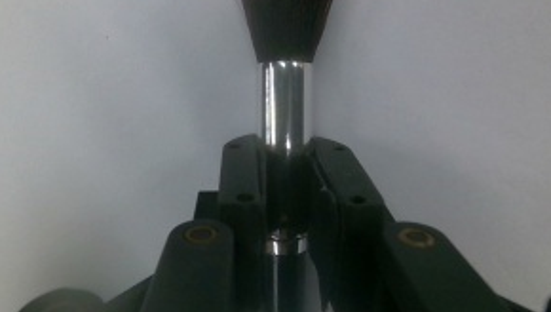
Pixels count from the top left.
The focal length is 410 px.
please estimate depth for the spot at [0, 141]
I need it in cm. Approximately 13.2 centimeters
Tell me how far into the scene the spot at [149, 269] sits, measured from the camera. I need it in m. Approximately 0.129 meters
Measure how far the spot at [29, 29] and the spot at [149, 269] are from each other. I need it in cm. Approximately 8.7 centimeters
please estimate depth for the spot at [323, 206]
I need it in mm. Approximately 84 millimeters
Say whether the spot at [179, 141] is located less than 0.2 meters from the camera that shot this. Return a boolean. True
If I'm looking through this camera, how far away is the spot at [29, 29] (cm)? Approximately 12.7 centimeters
